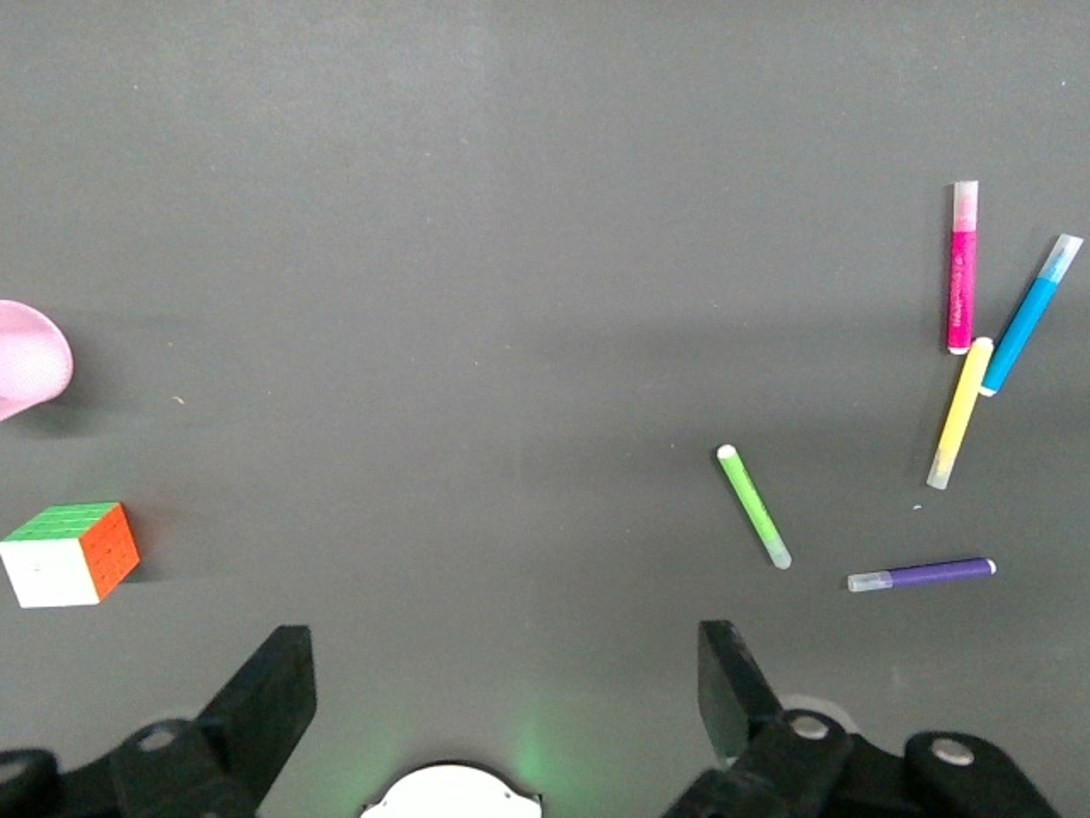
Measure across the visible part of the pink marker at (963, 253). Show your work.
Actual size ~ 13.1 cm
Edge pixels: (959, 353), (966, 181)
Size in pixels = sqrt((966 - 959)**2 + (353 - 181)**2) = 172 px
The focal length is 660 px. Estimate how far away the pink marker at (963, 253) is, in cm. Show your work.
Depth = focal length * actual size / size in pixels = 660 * 13.1 / 172 = 50.3 cm
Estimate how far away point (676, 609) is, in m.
0.610
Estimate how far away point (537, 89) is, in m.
0.455
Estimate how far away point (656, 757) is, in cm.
67.4
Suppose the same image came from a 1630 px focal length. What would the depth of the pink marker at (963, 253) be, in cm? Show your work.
Depth = focal length * actual size / size in pixels = 1630 * 13.1 / 172 = 124.1 cm
